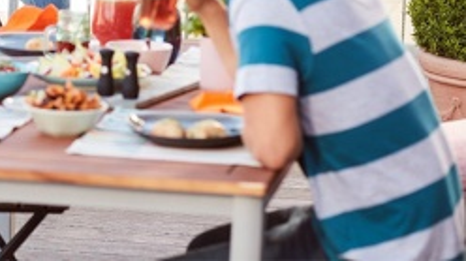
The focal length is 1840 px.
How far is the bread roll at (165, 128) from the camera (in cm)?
290.0
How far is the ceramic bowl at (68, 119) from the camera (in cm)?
294.1
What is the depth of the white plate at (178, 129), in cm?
299.2
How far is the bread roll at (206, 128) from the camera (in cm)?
289.6
